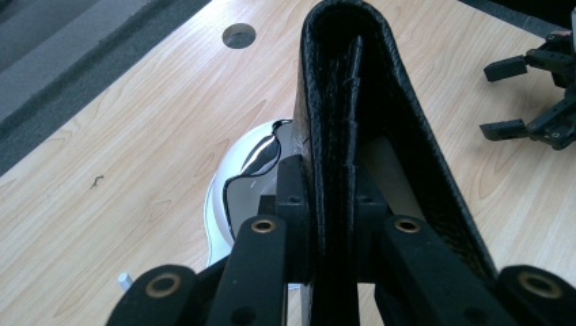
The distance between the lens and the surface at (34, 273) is 307 mm.
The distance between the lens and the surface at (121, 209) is 330 mm.
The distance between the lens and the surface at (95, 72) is 1055 mm.
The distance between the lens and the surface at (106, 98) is 384 mm.
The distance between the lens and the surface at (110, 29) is 1126 mm.
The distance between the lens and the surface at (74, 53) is 1084 mm.
